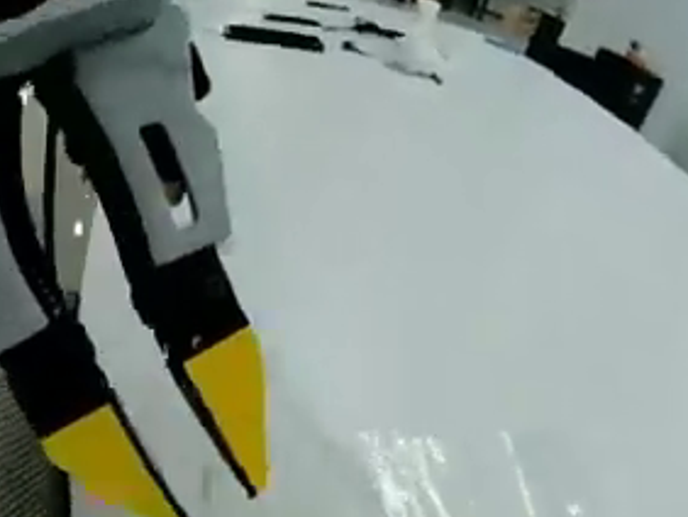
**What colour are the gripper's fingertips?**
The fingertips are yellow.

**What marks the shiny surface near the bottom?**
Bright streaks of reflected light

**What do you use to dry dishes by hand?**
A tea towel

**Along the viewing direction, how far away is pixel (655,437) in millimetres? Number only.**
299

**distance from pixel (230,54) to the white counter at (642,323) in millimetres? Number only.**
613

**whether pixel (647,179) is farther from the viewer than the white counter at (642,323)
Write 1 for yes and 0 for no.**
1

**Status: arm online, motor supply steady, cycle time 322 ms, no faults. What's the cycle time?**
The cycle time is 322 ms.

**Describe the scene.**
A two-fingered gripper reaches in from the left over a large, glossy white surface. Several dark, slender items and something pale lie near the far edge. A black object stands at the upper right, near a light wall.

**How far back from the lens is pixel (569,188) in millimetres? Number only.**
633

